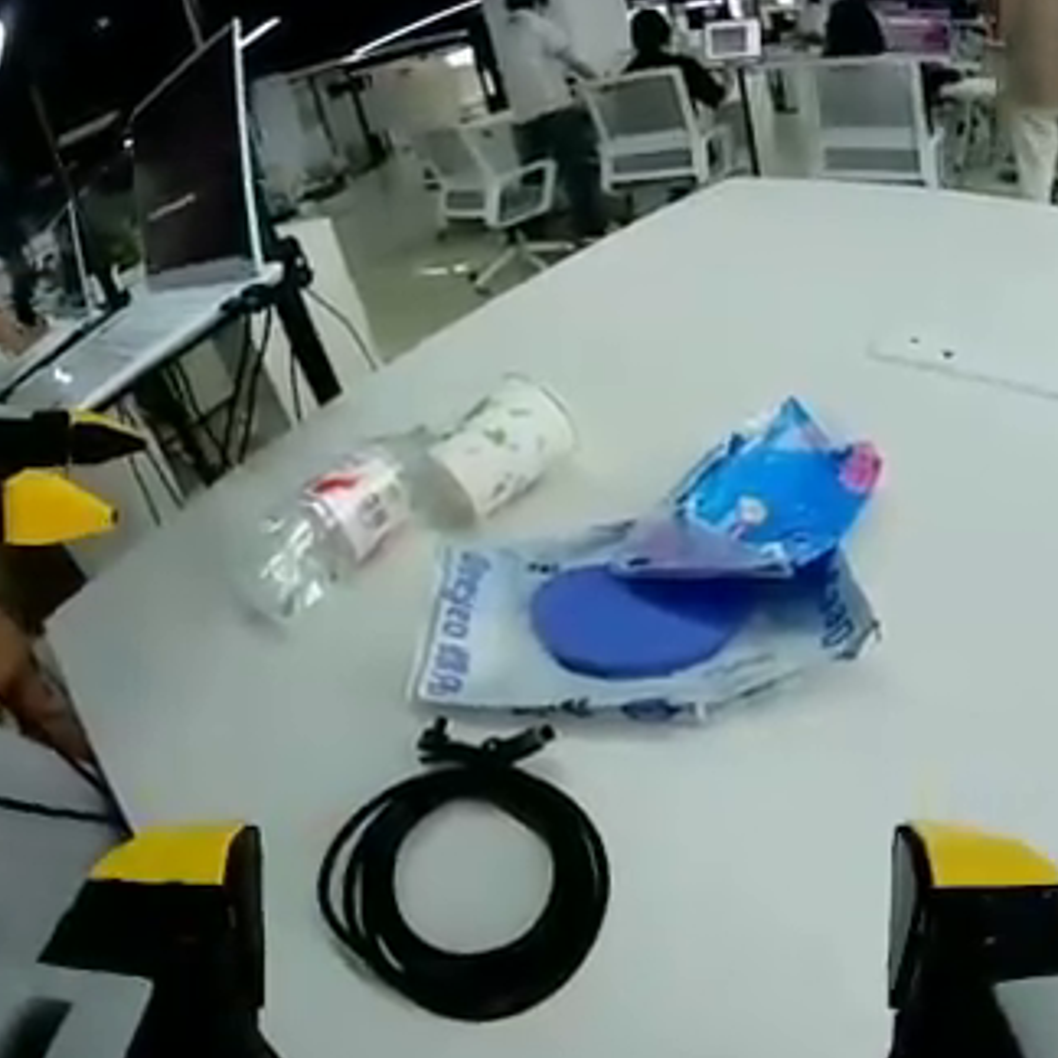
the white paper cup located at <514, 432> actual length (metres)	0.08
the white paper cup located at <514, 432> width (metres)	0.06
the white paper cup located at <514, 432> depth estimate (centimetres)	40
